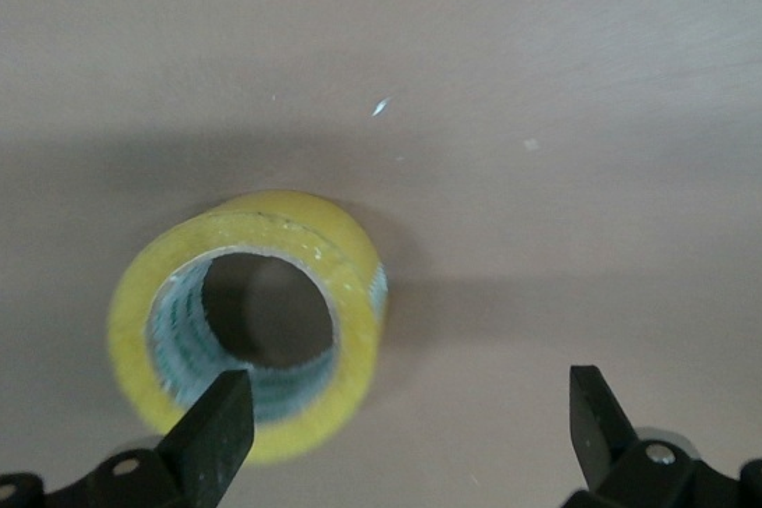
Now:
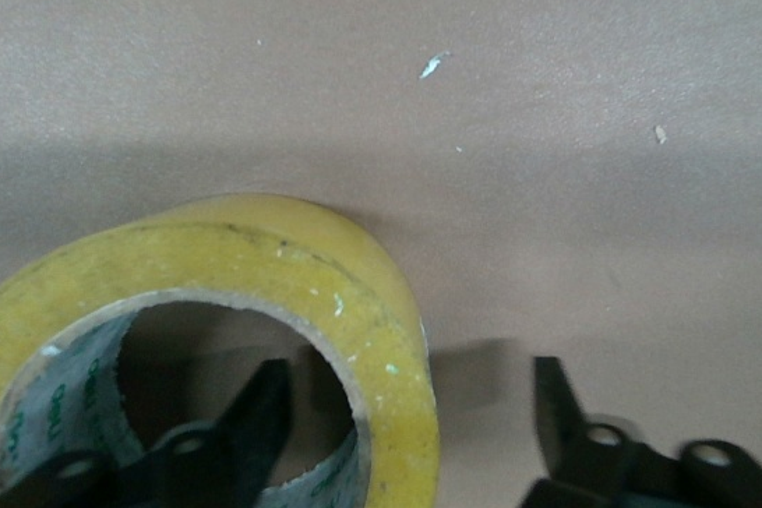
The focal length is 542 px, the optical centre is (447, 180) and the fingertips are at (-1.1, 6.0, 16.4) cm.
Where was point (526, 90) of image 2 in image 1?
[441, 119]
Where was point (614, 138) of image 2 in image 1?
[501, 147]
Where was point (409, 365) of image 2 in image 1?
[357, 284]
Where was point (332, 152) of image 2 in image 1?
[321, 163]
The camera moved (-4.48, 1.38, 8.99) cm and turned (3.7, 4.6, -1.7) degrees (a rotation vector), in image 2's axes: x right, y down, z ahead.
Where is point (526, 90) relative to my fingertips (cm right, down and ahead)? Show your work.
Match in image 1: (441, 119)
Lens distortion: small
Corrected for the turn = (441, 119) rotated by (-3.7, -4.6, 1.7) degrees = (399, 153)
Disparity in x = 399 − 526 = -127 px
Pixels from centre = 399 − 447 = -48 px
Depth = (focal length × move right − pixels from centre × move ahead) / disparity = (542 × (-4.48) − (-48) × 8.99) / (-127) = (-2428.16 − (-431.52)) / (-127) = -1996.64 / (-127) = 15.7 cm
Right of the camera = (x − centre x) × depth / focal length = (526 − 447) × 15.7 / 542 = 2.3 cm
Down from the camera = (y − centre y) × depth / focal length = (90 − 180) × 15.7 / 542 = -2.6 cm
From the fingertips = (right, down, depth) − fingertips = (2.3, -2.6, 15.7) − (-1.1, 6.0, 16.4) = (3.4, -8.6, -0.7) cm
Between the fingers? no
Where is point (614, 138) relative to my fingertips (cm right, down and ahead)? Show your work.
Match in image 1: (501, 147)
Lens distortion: small
Corrected for the turn = (501, 147) rotated by (-3.7, -4.6, 1.7) degrees = (458, 183)
Disparity in x = 458 − 614 = -156 px
Pixels from centre = 458 − 447 = 11 px
Depth = (focal length × move right − pixels from centre × move ahead) / disparity = (542 × (-4.48) − 11 × 8.99) / (-156) = (-2428.16 − 98.89) / (-156) = -2527.05 / (-156) = 16.2 cm
Right of the camera = (x − centre x) × depth / focal length = (614 − 447) × 16.2 / 542 = 5.0 cm
Down from the camera = (y − centre y) × depth / focal length = (138 − 180) × 16.2 / 542 = -1.3 cm
From the fingertips = (right, down, depth) − fingertips = (5.0, -1.3, 16.2) − (-1.1, 6.0, 16.4) = (6.1, -7.3, -0.2) cm
Between the fingers? no
